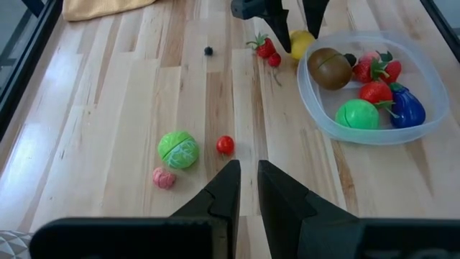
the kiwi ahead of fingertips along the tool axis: 229 millimetres.
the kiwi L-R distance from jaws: 121 millimetres to the right.
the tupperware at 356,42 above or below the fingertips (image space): Above.
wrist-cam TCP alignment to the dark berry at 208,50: 50 millimetres to the left; 51 millimetres up.
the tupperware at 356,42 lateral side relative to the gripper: Right.
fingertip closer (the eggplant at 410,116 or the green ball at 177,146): The green ball.
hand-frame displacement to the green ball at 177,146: 76 millimetres to the left; 57 millimetres down; 160 millimetres forward.
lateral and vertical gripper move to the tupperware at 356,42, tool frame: 197 millimetres to the right; 63 millimetres up.
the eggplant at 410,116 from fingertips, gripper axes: 214 millimetres to the right; 25 millimetres down; 184 millimetres forward.
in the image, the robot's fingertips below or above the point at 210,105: Below.
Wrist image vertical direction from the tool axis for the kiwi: Up.
